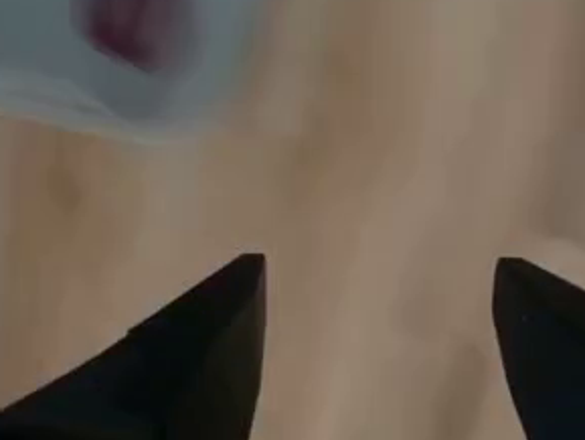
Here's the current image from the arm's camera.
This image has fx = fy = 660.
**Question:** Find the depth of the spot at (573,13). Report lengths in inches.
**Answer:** 9.2 in.

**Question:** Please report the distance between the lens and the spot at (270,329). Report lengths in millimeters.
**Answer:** 271 mm.

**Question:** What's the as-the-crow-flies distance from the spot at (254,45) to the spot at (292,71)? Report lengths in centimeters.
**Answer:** 1.7 cm.

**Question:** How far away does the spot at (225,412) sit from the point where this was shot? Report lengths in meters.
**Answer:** 0.081 m.

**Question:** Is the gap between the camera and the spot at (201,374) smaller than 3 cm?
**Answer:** Nope.

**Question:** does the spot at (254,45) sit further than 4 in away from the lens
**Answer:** Yep.

